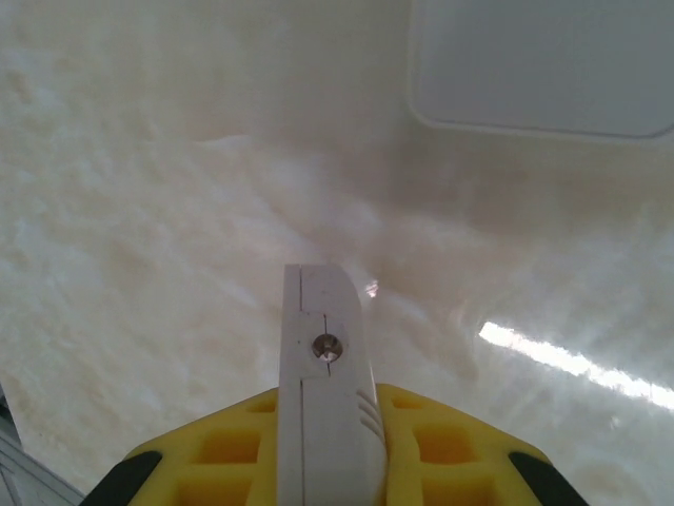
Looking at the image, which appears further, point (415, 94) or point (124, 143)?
point (124, 143)

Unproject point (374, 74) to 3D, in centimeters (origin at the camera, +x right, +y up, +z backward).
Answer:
(1.2, 4.8, -11.0)

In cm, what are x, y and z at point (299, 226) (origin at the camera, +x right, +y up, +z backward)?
(-1.0, 1.0, -14.0)

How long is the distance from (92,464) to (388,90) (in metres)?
0.349

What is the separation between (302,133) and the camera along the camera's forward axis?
0.126 meters

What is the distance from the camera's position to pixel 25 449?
0.369 metres

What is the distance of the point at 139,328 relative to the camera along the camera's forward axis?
20.9 centimetres

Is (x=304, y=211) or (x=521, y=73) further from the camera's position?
(x=304, y=211)

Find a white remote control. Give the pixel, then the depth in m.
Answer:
(321, 316), 0.080 m

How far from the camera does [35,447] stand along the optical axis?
356 mm

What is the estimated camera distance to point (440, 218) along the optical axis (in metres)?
0.118

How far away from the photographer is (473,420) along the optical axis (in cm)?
7.4

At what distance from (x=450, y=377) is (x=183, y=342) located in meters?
0.125

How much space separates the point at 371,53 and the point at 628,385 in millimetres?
114

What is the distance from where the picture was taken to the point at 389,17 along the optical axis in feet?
0.336

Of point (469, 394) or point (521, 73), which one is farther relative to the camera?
point (469, 394)

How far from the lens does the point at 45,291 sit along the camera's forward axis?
9.32 inches

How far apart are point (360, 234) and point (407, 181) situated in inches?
0.91
